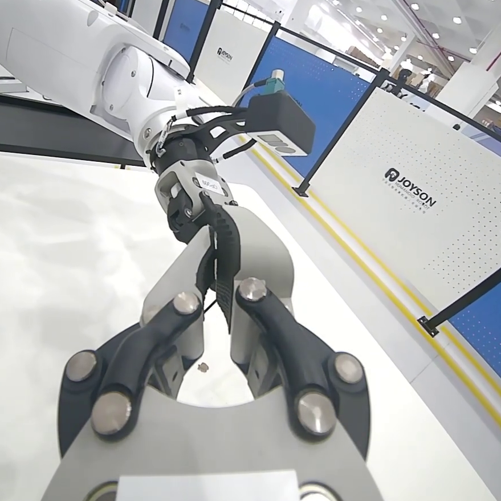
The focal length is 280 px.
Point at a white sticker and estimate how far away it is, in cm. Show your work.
Location: (273, 492)
Opposite edges: (117, 492), (298, 492)
Size in pixels = 298 - 117 = 181 px
True size ≈ 3.3 cm
Distance from the camera = focal length · true size / size in pixels = 280 · 3.3 / 181 = 5.1 cm
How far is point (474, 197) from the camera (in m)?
1.155
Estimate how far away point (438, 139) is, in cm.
123.7
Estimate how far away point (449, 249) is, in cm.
123.6
